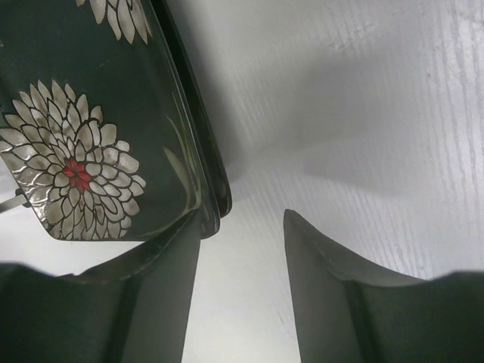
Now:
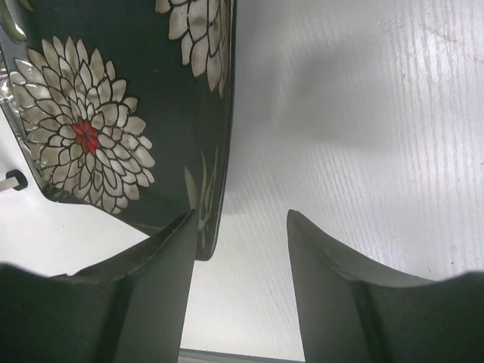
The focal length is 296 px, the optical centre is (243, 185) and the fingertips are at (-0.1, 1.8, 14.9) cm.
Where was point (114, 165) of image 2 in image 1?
[108, 189]
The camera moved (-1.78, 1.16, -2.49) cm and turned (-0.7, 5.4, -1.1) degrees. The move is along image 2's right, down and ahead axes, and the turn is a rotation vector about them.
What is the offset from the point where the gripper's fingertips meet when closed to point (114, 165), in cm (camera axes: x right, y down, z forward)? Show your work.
In image 1: (108, 189)
Lens distortion: small
Without the rotation = (108, 189) rotated by (0.7, -5.4, 1.1) degrees = (73, 182)
Parallax in x = 73 - 114 = -41 px
Pixels from centre = 73 - 243 = -170 px
Depth = (focal length × move right - pixels from centre × move ahead) / parallax = (296 × (-1.78) - (-170) × (-2.49)) / (-41) = (-526.88 - 423.3) / (-41) = -950.18 / (-41) = 23.2 cm
Right of the camera = (x - centre x) × depth / focal length = (114 - 243) × 23.2 / 296 = -10.1 cm
Down from the camera = (y - centre y) × depth / focal length = (165 - 185) × 23.2 / 296 = -1.6 cm
From the fingertips = (right, down, depth) - fingertips = (-10.1, -1.6, 23.2) - (-0.1, 1.8, 14.9) = (-10.0, -3.4, 8.3) cm
Would closing now pinch that exact spot? no
